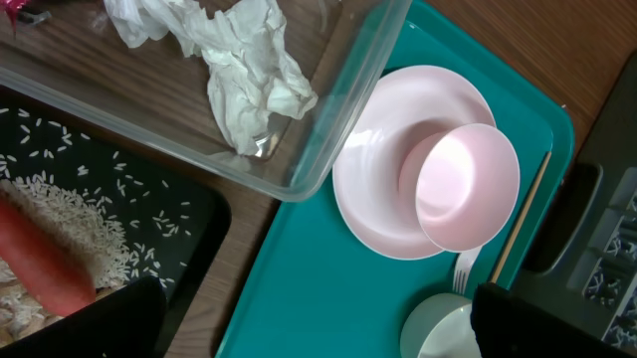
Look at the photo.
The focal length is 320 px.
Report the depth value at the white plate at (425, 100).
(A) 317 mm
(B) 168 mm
(A) 317 mm
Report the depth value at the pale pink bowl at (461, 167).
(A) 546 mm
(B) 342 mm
(B) 342 mm
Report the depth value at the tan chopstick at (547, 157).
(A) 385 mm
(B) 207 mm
(A) 385 mm
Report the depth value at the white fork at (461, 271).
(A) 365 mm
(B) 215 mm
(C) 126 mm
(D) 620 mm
(A) 365 mm
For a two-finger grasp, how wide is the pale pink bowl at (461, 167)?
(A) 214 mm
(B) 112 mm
(B) 112 mm
